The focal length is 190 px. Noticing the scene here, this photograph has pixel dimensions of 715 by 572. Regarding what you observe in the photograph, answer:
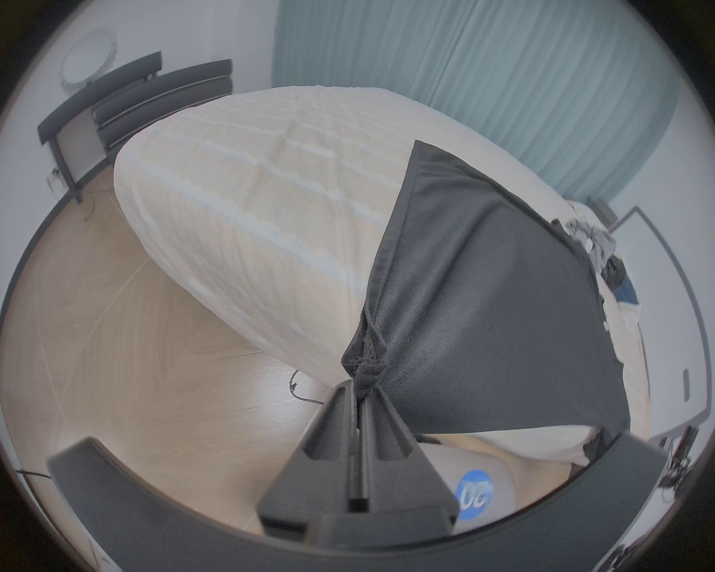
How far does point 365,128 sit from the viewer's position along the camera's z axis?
1.053 feet

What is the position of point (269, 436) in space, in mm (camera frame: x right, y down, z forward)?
(-216, 370, 375)

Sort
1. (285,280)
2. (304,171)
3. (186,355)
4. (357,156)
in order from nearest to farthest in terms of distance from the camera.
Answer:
(285,280) → (304,171) → (357,156) → (186,355)

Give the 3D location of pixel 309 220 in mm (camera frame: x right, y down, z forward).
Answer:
(-42, -59, 165)

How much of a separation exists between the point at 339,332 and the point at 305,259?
0.211 feet

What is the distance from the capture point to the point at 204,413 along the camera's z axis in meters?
0.350

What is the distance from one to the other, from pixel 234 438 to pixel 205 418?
0.090m

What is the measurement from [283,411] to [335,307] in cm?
43.5

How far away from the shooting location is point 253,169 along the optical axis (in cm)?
18.3

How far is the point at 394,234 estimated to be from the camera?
171mm

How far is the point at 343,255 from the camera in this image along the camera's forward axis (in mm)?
156

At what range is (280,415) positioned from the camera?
1.344 feet

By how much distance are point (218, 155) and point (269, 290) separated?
0.202m

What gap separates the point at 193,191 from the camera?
0.156 m

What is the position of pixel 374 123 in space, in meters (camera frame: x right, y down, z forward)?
(0.040, -0.370, 0.355)

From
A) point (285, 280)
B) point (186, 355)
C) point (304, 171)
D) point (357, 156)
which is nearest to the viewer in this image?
point (285, 280)

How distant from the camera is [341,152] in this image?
242 mm

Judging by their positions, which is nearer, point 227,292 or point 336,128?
point 227,292

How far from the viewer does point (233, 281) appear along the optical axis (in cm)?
17.2

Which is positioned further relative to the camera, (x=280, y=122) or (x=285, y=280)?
(x=280, y=122)

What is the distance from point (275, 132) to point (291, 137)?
0.033m

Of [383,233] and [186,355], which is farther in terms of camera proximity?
[186,355]

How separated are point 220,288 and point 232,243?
0.090m
